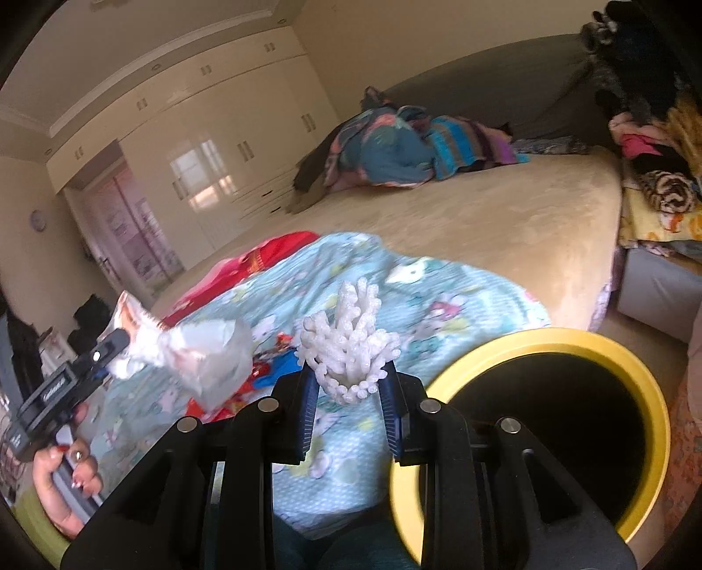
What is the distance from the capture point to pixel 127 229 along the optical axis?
2627mm

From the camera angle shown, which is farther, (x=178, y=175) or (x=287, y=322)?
(x=178, y=175)

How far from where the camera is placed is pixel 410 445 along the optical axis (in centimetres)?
6.5

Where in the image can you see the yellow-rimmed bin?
[614,351]

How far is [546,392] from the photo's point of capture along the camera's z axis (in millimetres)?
213

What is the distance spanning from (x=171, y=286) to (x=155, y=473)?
1885mm

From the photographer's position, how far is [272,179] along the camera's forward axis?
2706mm

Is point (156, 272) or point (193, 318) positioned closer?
point (193, 318)

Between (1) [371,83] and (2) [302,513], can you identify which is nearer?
(2) [302,513]

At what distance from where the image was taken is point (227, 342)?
164 millimetres

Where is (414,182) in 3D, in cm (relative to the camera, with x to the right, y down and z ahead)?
(26.9, -43.3, 102.4)

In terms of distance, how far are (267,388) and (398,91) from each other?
2194 millimetres

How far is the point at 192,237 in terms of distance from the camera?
2487 millimetres

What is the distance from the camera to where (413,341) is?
318 mm

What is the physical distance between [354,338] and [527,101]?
61.25 inches

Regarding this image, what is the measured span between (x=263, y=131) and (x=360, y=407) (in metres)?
3.024

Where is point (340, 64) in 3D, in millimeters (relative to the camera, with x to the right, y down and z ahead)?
(-92, -2364, 2127)

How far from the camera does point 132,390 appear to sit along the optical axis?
492 mm
